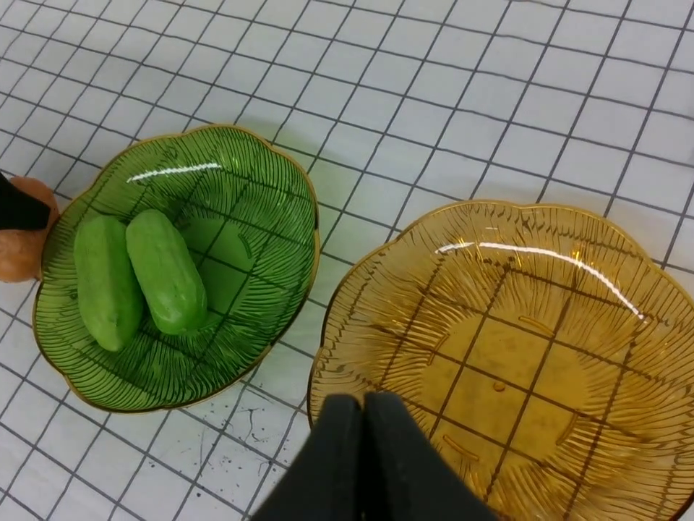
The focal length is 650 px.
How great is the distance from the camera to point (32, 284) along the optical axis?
0.596 m

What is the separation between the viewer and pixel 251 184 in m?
0.569

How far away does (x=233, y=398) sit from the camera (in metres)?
0.496

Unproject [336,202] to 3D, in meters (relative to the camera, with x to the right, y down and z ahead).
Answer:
(-0.009, -0.048, 0.545)

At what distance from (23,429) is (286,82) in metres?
0.378

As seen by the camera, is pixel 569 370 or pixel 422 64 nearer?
pixel 569 370

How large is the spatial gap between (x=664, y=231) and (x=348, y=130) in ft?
0.863

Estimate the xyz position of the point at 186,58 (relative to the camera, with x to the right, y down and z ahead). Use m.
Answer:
(-0.161, -0.203, 0.665)

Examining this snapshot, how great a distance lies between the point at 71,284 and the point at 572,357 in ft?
1.322

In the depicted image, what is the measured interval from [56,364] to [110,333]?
0.170ft

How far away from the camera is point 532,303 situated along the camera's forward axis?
1.520 feet

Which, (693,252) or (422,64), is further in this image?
(422,64)

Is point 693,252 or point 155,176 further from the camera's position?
point 155,176

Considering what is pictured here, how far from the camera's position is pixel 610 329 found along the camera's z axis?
17.34 inches

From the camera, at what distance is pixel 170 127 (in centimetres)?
63.2

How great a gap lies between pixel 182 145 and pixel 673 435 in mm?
434

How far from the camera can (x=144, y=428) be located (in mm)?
505

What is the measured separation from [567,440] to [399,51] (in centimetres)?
36.3

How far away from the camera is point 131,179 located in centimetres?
58.6

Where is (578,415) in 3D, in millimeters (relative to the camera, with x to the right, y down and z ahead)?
(150, 100, 425)

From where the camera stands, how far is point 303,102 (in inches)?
23.66
